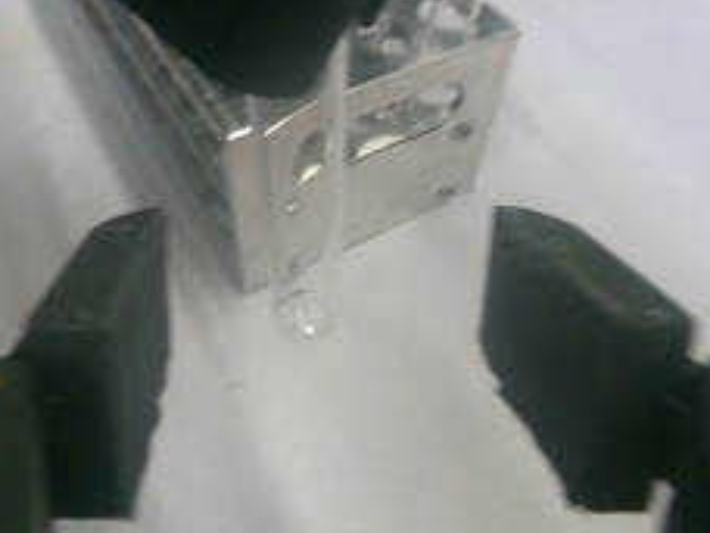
Question: how far away is the spot at pixel (303, 70) from the camera in this shot
(Unit: m)
Answer: About 0.079 metres

Question: How far from the camera would you say the spot at pixel (562, 416) is (m)?
Answer: About 0.088 metres

Question: Is the gap between the camera and the spot at pixel (275, 57) smaller than 0.12 metres? Answer yes or no.
Answer: Yes

Question: What's the depth of the spot at pixel (596, 163) in this frame (m)?
Answer: About 0.286 metres

